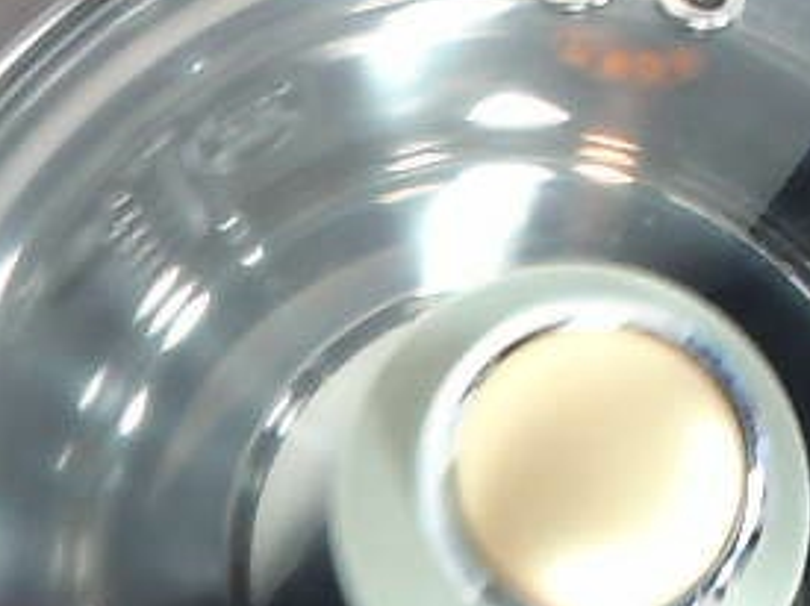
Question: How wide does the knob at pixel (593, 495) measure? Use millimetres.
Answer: 38 millimetres

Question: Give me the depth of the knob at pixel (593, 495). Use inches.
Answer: 6.8 inches

